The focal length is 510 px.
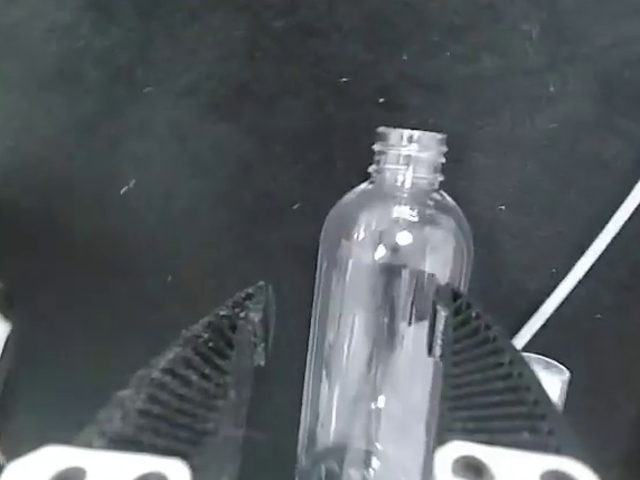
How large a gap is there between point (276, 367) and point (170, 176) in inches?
2.84

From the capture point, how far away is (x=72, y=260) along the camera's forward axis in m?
0.166

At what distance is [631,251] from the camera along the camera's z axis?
15.9 cm

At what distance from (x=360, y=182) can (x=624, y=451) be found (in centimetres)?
13.1

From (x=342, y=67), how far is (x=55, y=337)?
0.426 ft

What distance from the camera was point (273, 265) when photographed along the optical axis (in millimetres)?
164

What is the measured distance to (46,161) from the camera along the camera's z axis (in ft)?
0.513

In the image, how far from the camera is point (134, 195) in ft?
0.522

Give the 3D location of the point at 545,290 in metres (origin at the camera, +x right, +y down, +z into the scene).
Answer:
(0.072, 0.016, 0.163)

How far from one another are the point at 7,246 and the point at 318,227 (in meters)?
0.101

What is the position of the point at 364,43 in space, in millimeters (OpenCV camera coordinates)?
(13, -57, 146)

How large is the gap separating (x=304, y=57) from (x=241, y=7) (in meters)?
0.022

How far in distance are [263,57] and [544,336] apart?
0.124 m

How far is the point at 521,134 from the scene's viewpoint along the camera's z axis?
151 mm

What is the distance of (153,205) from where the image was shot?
0.160 m

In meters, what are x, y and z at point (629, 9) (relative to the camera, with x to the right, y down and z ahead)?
(0.087, -0.065, 0.142)

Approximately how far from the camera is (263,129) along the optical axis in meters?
0.153

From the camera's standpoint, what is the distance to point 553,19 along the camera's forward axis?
143mm
